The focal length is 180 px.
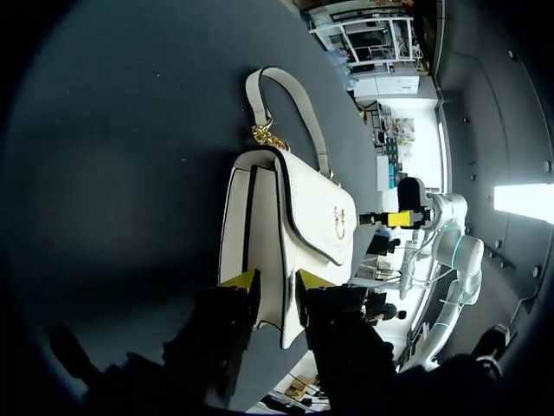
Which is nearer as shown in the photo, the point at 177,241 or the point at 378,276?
the point at 177,241

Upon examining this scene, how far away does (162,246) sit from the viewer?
0.094 metres

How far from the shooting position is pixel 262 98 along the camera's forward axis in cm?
13.9

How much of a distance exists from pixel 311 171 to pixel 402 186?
346 mm

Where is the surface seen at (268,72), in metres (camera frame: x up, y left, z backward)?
(0.138, 0.008, -0.152)

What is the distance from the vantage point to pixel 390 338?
3768mm

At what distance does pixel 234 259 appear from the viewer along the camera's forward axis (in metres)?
0.125

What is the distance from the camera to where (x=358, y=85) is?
3414 millimetres

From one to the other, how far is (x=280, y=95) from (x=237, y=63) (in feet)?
0.226

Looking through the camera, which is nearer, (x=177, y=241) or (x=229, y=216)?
(x=177, y=241)

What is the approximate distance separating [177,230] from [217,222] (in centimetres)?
3.3

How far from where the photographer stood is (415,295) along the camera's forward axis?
3482mm

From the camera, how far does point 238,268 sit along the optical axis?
12.3cm

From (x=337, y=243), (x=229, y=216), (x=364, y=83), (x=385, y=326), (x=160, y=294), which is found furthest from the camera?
(x=385, y=326)

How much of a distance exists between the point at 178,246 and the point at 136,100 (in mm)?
95

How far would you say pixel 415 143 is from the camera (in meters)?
4.206

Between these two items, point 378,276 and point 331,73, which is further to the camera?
point 378,276

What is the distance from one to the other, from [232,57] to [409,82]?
5056 mm

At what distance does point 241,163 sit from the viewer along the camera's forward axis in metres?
0.125

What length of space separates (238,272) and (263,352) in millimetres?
152

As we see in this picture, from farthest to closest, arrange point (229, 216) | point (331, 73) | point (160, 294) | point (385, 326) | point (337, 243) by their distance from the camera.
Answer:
1. point (385, 326)
2. point (331, 73)
3. point (337, 243)
4. point (229, 216)
5. point (160, 294)

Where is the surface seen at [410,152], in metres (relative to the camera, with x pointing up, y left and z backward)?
(1.659, -4.096, -4.332)

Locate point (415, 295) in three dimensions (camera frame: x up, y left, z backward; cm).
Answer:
(-241.0, -378.4, -347.1)
